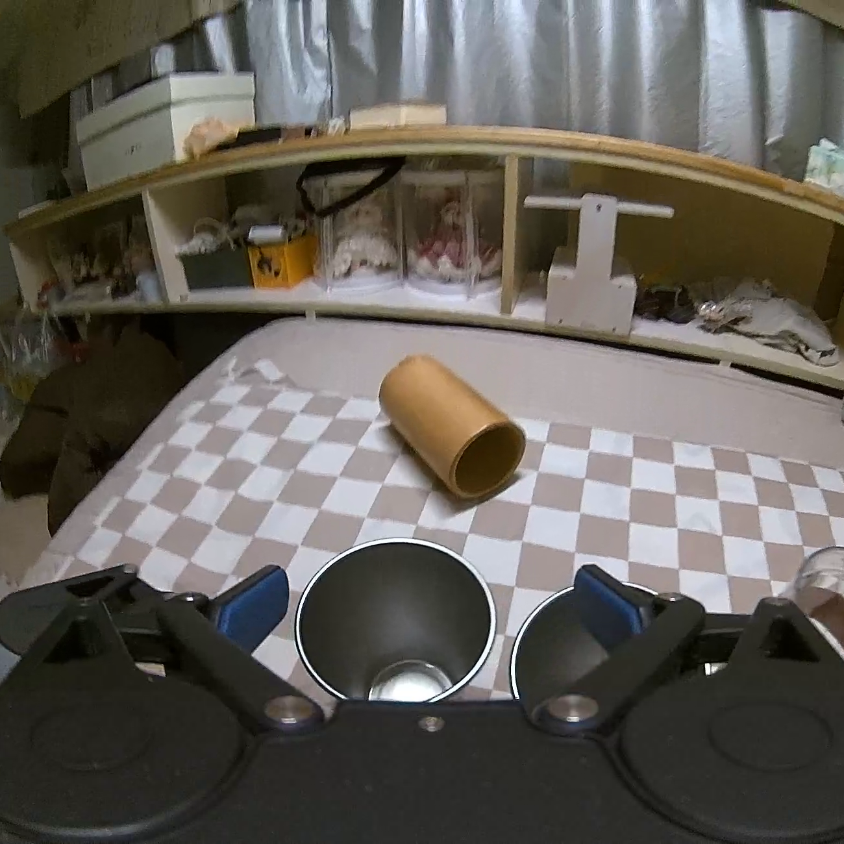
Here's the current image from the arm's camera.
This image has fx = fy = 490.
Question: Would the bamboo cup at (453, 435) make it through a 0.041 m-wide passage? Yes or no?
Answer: No.

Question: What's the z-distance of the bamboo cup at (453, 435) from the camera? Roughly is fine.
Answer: 35 cm.

